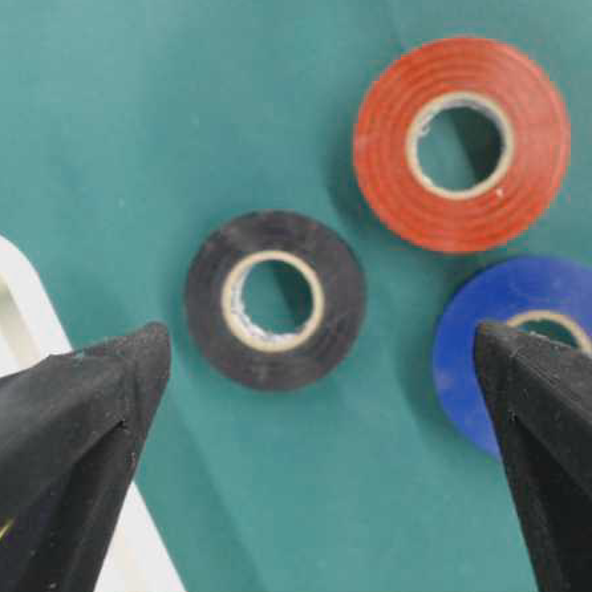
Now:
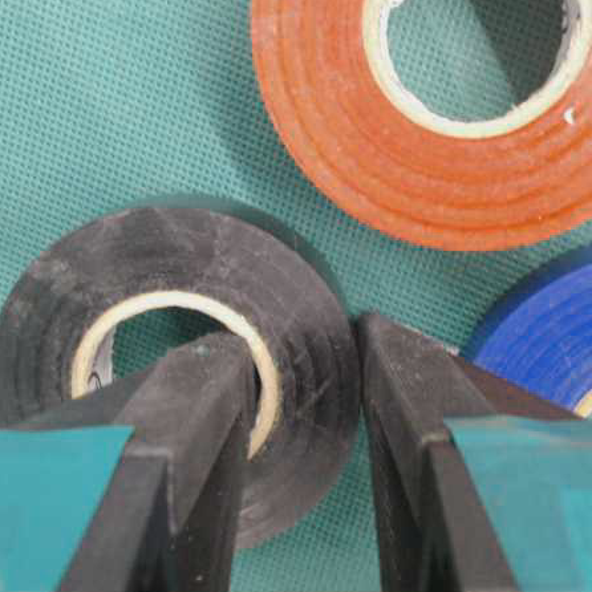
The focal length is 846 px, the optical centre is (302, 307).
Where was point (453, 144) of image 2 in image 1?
[444, 200]
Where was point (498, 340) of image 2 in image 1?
[461, 297]
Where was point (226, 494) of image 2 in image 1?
on the gripper
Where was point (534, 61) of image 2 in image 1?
[485, 166]
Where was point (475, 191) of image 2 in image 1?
[454, 224]
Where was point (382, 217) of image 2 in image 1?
[409, 233]
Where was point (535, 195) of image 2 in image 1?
[482, 227]
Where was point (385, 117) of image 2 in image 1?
[414, 185]
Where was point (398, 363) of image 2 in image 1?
moved
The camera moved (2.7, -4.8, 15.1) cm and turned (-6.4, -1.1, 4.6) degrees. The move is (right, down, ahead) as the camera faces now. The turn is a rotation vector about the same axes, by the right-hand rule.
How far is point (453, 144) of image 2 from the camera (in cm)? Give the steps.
Match in image 1: (444, 200)
Lens distortion: small
With the camera's turn undone = (444, 200) rotated by (6.4, 1.1, -4.6) degrees = (451, 90)
Shift in y = 90 - 144 = -54 px
Pixels from centre = 90 - 307 = -217 px
Depth = (focal length * move down - pixels from centre * move ahead) / shift = (846 * (-4.8) - (-217) * 15.1) / (-54) = (-4060.8 - (-3276.7)) / (-54) = -784.1 / (-54) = 14.5 cm
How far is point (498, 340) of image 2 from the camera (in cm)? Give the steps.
Match in image 1: (461, 297)
Lens distortion: small
With the camera's turn undone = (461, 297) rotated by (6.4, 1.1, -4.6) degrees = (474, 188)
Shift in y = 188 - 340 = -152 px
Pixels from centre = 188 - 307 = -119 px
Depth = (focal length * move down - pixels from centre * move ahead) / shift = (846 * (-4.8) - (-119) * 15.1) / (-152) = (-4060.8 - (-1796.9)) / (-152) = -2263.9 / (-152) = 14.9 cm
